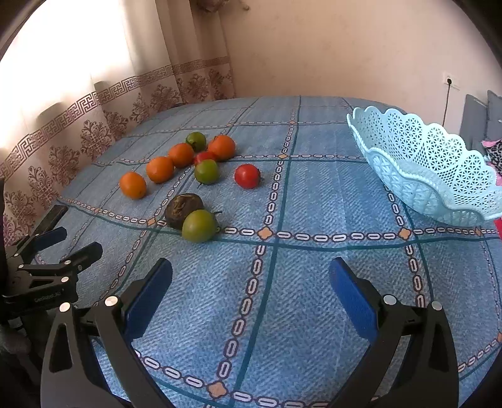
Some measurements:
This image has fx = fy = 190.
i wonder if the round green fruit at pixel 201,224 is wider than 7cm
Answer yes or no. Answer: No.
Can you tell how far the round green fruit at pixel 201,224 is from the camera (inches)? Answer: About 6in.
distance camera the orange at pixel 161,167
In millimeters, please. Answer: Maybe 240mm.
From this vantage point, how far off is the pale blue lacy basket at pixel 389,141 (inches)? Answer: Depth: 8in.
